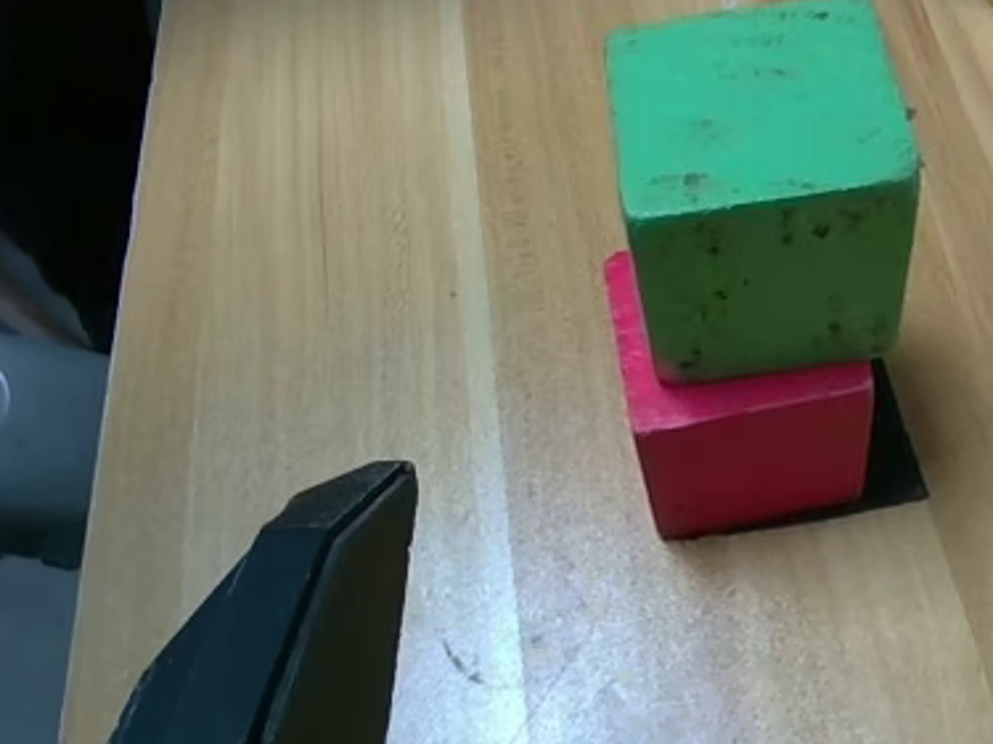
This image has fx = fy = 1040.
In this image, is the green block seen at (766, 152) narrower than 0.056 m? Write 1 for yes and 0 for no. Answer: 1
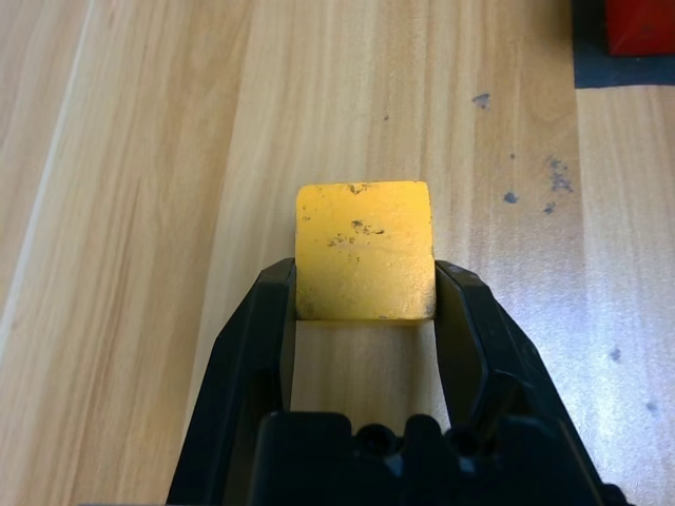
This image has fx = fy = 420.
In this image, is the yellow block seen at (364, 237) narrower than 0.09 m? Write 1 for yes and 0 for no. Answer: 1
